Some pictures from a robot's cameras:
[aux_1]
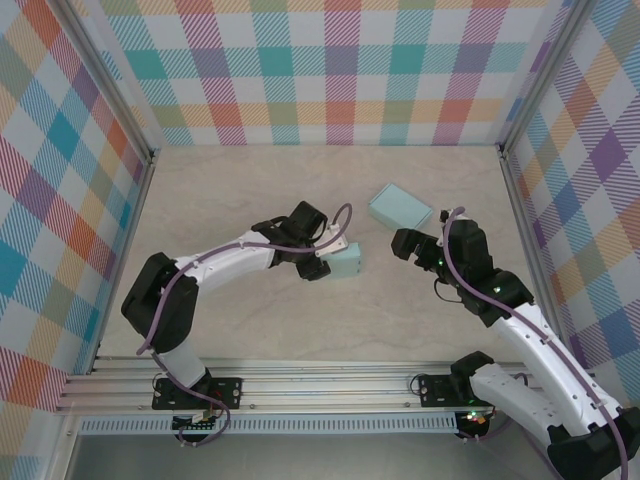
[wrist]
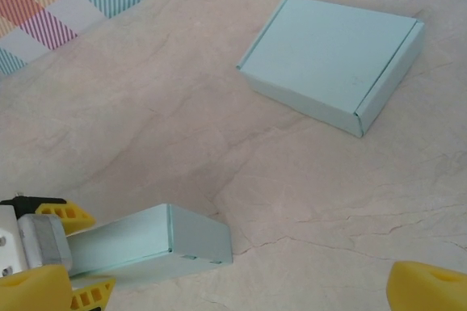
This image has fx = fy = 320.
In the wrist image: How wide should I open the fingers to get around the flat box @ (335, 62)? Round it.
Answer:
Around 15 centimetres, I'd say.
